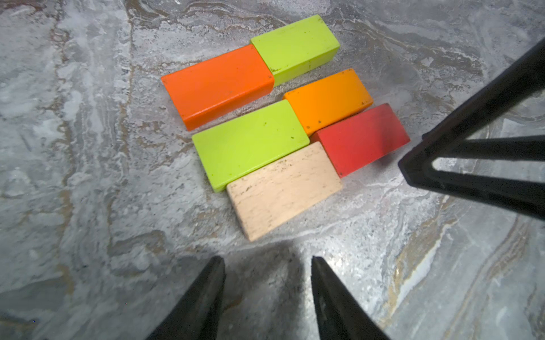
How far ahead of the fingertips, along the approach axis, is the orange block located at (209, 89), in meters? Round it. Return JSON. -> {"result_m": 0.05}
